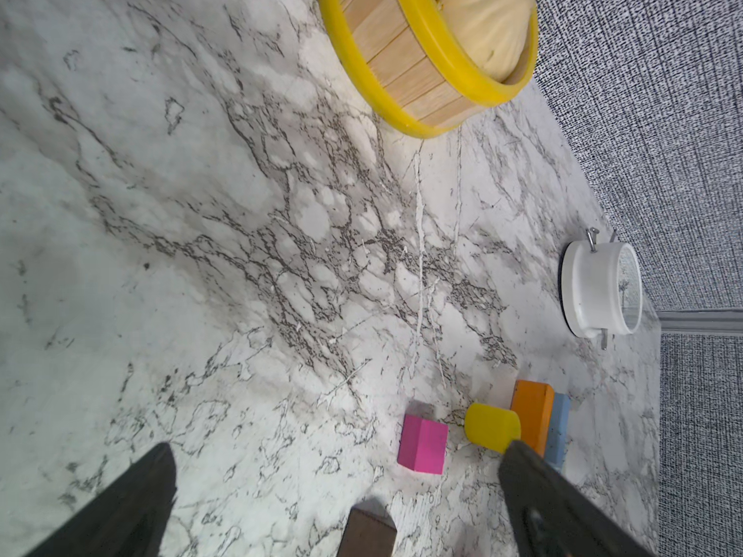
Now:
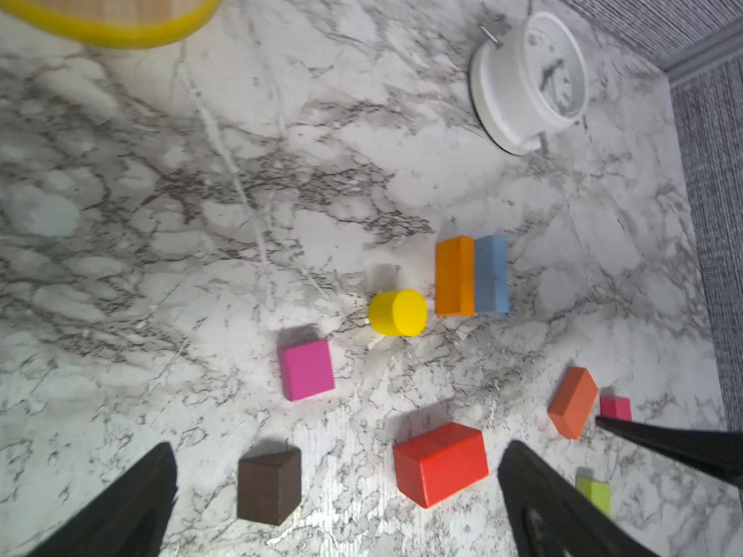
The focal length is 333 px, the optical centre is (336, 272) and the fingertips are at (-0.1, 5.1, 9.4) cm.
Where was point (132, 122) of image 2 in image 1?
[379, 179]
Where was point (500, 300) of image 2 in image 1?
[559, 455]
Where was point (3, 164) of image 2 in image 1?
[301, 165]
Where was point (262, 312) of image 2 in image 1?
[405, 375]
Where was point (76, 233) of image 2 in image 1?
[321, 242]
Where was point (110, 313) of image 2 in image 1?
[318, 319]
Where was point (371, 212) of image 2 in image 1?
[486, 330]
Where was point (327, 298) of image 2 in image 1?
[445, 387]
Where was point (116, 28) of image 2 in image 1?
[395, 110]
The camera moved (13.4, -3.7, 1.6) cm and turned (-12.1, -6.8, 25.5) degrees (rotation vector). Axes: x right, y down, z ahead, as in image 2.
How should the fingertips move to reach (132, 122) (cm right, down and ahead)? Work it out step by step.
In image 1: (379, 179)
Lens distortion: small
Corrected for the turn = (379, 179) rotated by (12.1, 6.8, -25.5) degrees = (359, 77)
Disparity in x = 359 − 132 = 227 px
Pixels from centre = 359 − 336 = 23 px
Depth = (focal length × move right − pixels from centre × move ahead) ÷ disparity = (333 × 13.4 − 23 × 1.6) ÷ 227 = (4462.2 − 36.8) ÷ 227 = 4425.4 ÷ 227 = 19.5 cm
Right of the camera ≈ -12.0 cm
Down from the camera ≈ -8.2 cm
Offset = (right, down, depth) − fingertips = (-12.0, -8.2, 19.5) − (-0.1, 5.1, 9.4) = (-11.9, -13.3, 10.1) cm
Between the fingers? no
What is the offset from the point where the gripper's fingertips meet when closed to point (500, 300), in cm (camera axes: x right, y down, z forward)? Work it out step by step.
In image 1: (559, 455)
Lens distortion: small
Corrected for the turn = (559, 455) rotated by (12.1, 6.8, -25.5) degrees = (651, 265)
Disparity in x = 651 − 500 = 151 px
Pixels from centre = 651 − 336 = 315 px
Depth = (focal length × move right − pixels from centre × move ahead) ÷ disparity = (333 × 13.4 − 315 × 1.6) ÷ 151 = (4462.2 − 504) ÷ 151 = 3958.2 ÷ 151 = 26.2 cm
Right of the camera = (x − centre x) × depth ÷ focal length = (500 − 336) × 26.2 ÷ 333 = 12.9 cm
Down from the camera = (y − centre y) × depth ÷ focal length = (300 − 272) × 26.2 ÷ 333 = 2.2 cm
Offset = (right, down, depth) − fingertips = (12.9, 2.2, 26.2) − (-0.1, 5.1, 9.4) = (13.0, -2.9, 16.8) cm
Between the fingers? no
